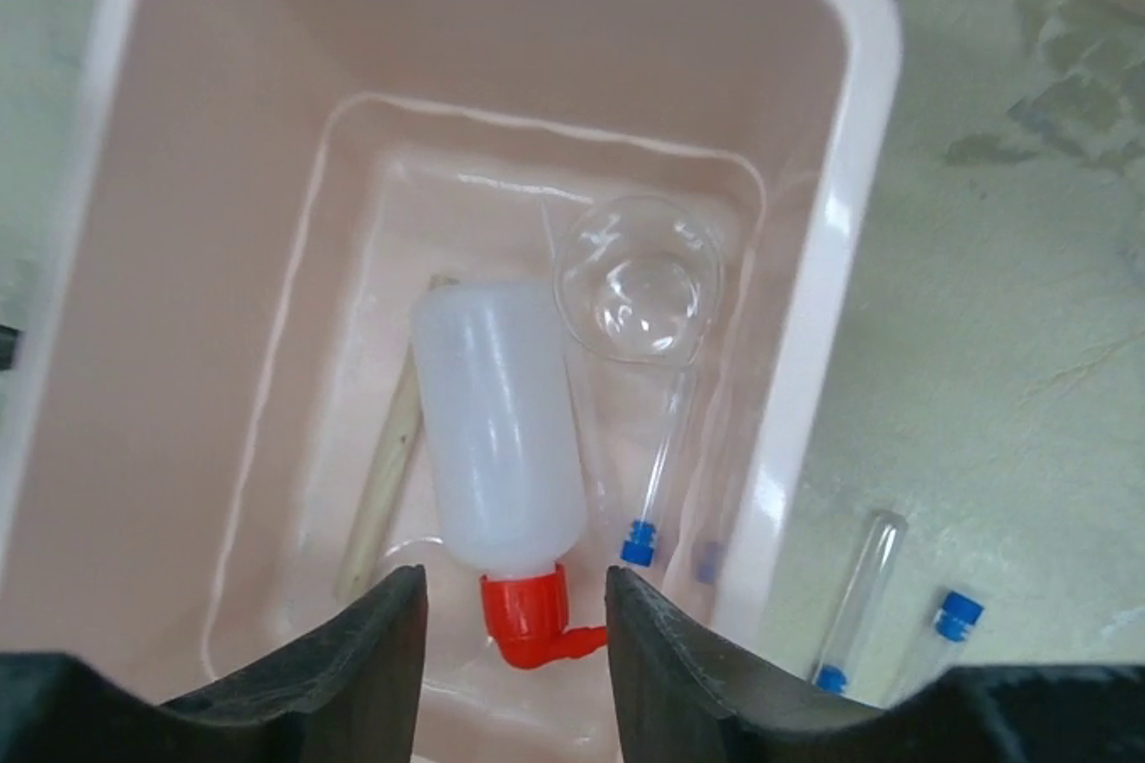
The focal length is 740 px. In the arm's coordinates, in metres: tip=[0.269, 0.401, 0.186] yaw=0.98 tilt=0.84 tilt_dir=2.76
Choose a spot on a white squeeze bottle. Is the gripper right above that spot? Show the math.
White squeeze bottle: pixel (488, 360)
Where the gripper would land: (607, 519)
Offset right in the picture ~ -0.037 m
Offset up in the picture ~ 0.062 m
Picture right, in the arm's axes = (cos(yaw), sin(yaw)) = (cos(0.98), sin(0.98)) = (0.557, 0.830)
Picture up, in the arm's axes = (-sin(yaw), cos(yaw)) = (-0.830, 0.557)
Move = offset right * picture right + offset up * picture up = -0.037 * (0.557, 0.830) + 0.062 * (-0.830, 0.557) = (-0.072, 0.004) m
Target = tip + move = (0.269, 0.401) + (-0.072, 0.004) = (0.197, 0.405) m
Length of the move = sqrt((-0.072)**2 + 0.004**2) = 0.072 m
Lined up (within 0.02 m)? 0.072 >= 0.02, so no
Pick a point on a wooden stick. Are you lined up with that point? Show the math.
Wooden stick: pixel (404, 411)
Where the gripper would land: (607, 519)
Offset right in the picture ~ -0.087 m
Offset up in the picture ~ 0.047 m
Picture right, in the arm's axes = (cos(yaw), sin(yaw)) = (cos(0.98), sin(0.98)) = (0.557, 0.830)
Picture up, in the arm's axes = (-sin(yaw), cos(yaw)) = (-0.830, 0.557)
Move = offset right * picture right + offset up * picture up = -0.087 * (0.557, 0.830) + 0.047 * (-0.830, 0.557) = (-0.087, -0.046) m
Target = tip + move = (0.269, 0.401) + (-0.087, -0.046) = (0.182, 0.355) m
Length of the move = sqrt((-0.087)**2 + (-0.046)**2) = 0.098 m
Lined up (within 0.02 m)? 0.098 >= 0.02, so no
